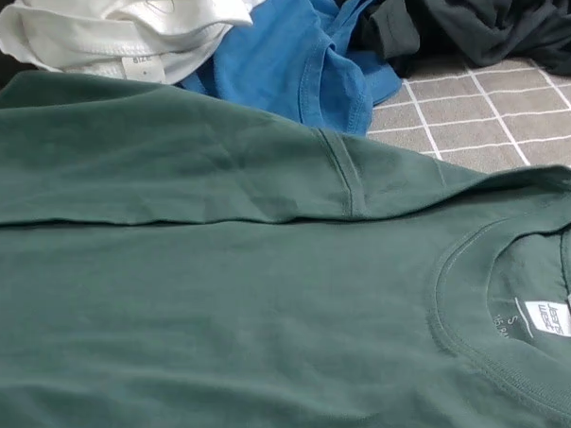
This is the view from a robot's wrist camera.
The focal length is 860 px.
(1) In three-dimensional space, how far apart are the point at (388, 208) and the point at (92, 163) in cm? Leave out the unit.
Solution: 18.2
(2) distance camera the point at (293, 238)
Use cm. Leave out the unit.
Solution: 44.6
(3) What's the distance to the point at (551, 145) from the camera position in cm? Leave out the unit.
Solution: 53.9
(4) the camera and the point at (366, 122) more than 100 centimeters apart?
Solution: no
(5) Is the point at (388, 208) less than 70 centimeters out from the lens?
Solution: yes
(6) From the camera's point of view, is the point at (372, 104) or the point at (92, 163) farther away?
Solution: point at (372, 104)
(7) What's the z-distance of the point at (115, 190) from the camera in cm? Leave out the unit.
Solution: 50.7
